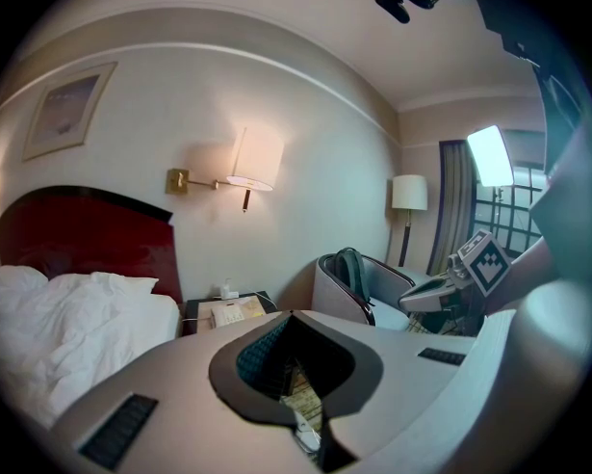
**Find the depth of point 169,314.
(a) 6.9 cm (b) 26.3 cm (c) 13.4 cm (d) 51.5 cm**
(d)

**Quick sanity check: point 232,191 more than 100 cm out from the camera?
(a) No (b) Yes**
(a)

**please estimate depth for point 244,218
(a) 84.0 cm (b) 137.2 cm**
(a)

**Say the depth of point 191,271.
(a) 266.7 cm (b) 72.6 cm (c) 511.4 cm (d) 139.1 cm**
(b)

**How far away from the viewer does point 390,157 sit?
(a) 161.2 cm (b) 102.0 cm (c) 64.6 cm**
(a)

